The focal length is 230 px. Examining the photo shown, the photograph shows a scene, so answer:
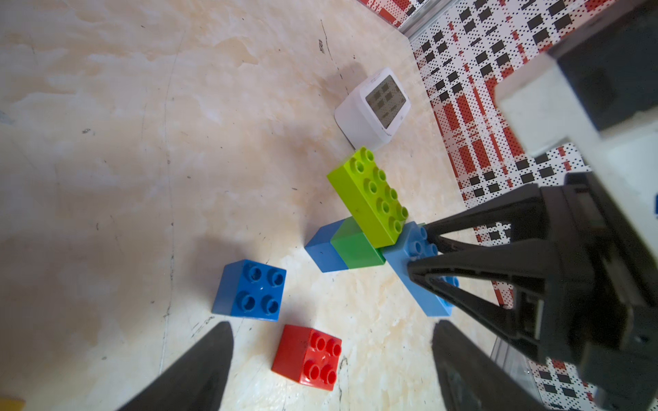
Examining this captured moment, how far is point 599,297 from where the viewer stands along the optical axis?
0.323ft

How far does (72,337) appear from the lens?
0.12m

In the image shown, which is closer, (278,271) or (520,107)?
(520,107)

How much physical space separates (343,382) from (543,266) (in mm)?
192

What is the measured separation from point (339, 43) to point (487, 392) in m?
0.42

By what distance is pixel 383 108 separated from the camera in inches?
12.26

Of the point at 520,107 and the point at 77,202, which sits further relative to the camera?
the point at 77,202

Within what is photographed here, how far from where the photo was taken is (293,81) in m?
0.28

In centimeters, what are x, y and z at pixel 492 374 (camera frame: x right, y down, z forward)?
(4.6, 4.6, 6.6)

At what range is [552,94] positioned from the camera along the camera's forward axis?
3.26 inches

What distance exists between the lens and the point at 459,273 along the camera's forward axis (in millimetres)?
134

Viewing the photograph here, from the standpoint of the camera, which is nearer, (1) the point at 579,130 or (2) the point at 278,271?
(1) the point at 579,130

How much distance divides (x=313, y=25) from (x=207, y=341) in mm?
384

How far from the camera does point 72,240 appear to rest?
0.414 ft

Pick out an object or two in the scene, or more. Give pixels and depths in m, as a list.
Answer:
- light-blue square (322,251): 0.212 m

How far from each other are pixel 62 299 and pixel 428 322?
0.37 metres

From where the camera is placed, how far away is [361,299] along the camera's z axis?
0.846 feet

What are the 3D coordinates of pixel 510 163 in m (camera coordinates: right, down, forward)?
(0.416, -0.087, 0.539)
